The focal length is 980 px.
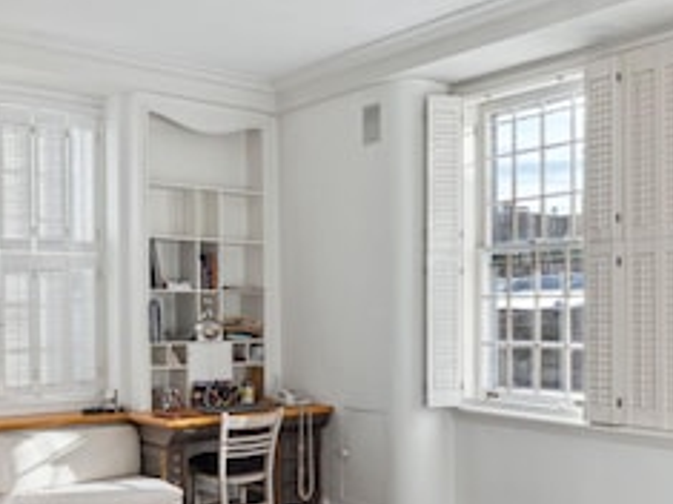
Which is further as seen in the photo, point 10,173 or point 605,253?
point 10,173

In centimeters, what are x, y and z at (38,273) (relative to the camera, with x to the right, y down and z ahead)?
(-162, 12, 560)

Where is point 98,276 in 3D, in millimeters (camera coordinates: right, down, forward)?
(-1336, 142, 5760)

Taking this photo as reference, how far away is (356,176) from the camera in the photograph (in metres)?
5.65

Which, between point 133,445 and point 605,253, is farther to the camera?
point 133,445

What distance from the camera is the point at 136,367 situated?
562 cm

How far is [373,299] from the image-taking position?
18.1ft

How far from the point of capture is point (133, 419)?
5346 millimetres

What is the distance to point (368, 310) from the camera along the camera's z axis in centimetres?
555

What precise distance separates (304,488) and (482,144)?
2.25 m

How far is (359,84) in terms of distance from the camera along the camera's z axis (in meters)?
5.59

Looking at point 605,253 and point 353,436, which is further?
point 353,436

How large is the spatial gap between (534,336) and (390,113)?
144cm

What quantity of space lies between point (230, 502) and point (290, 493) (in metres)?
0.54

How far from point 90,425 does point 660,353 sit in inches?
116

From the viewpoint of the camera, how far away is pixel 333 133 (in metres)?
5.85

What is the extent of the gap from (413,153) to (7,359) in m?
2.46

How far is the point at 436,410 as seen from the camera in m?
5.41

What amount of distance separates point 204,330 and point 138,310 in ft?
1.43

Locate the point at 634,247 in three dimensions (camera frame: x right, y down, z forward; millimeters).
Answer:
(1364, -19, 4361)

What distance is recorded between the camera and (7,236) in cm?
549
